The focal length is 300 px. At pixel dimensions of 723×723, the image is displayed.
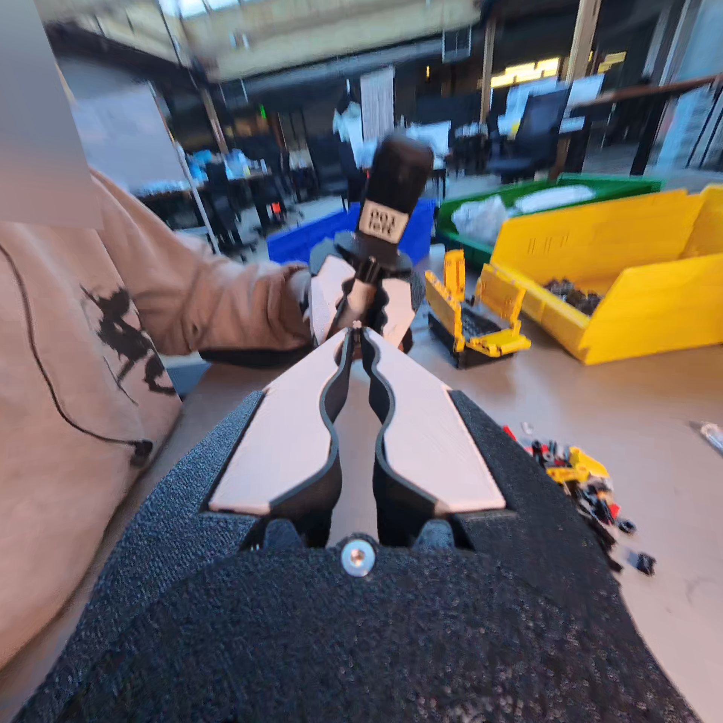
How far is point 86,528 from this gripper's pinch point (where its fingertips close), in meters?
0.236

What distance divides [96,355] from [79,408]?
0.158 ft

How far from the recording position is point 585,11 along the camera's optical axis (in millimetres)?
3514

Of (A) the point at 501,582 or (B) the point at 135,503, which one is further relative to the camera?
(B) the point at 135,503

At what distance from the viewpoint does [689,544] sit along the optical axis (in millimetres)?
173

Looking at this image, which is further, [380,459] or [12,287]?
[12,287]

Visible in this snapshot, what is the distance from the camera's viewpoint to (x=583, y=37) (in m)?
3.632

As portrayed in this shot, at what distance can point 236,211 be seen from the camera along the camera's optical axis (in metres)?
3.717

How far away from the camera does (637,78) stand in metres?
4.379

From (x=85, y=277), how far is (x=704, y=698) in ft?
1.573

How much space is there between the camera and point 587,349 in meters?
0.296

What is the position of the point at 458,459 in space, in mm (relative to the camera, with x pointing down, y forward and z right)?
(24, 74, 24)

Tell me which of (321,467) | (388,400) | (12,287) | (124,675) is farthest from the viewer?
(12,287)

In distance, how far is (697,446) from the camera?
220 millimetres

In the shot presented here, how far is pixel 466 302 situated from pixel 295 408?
339mm

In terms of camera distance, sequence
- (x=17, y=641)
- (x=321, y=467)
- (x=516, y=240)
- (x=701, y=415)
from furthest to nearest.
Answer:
(x=516, y=240), (x=701, y=415), (x=17, y=641), (x=321, y=467)

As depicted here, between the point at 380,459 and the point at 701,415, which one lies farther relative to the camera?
the point at 701,415

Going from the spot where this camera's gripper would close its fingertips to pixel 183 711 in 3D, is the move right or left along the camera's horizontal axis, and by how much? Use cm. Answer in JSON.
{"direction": "left", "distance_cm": 2.2}

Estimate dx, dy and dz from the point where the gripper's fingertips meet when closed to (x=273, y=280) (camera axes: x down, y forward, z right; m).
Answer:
(-0.079, 0.198, -0.102)

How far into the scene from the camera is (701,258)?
0.238 m

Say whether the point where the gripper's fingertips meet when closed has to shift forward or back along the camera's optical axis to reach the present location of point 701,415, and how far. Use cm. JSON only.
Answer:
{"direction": "forward", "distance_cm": 8.7}

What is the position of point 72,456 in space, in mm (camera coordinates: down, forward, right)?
(68, 216, -205)

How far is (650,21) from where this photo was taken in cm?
413.7

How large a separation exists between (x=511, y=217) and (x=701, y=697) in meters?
0.463

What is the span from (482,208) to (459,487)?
51.2 centimetres

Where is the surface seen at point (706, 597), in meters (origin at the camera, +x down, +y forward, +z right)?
(0.119, 0.153, 0.175)
